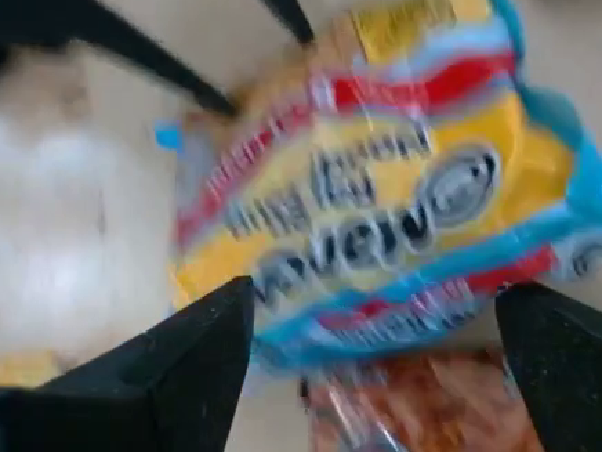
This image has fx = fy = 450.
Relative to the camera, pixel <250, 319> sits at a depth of 100 millimetres.
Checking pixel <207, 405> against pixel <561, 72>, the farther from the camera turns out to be pixel <561, 72>.
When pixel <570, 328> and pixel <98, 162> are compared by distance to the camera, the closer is pixel <570, 328>.
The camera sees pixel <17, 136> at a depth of 265 millimetres.
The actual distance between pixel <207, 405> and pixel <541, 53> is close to 136 millimetres.
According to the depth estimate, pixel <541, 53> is 134 millimetres from the camera.
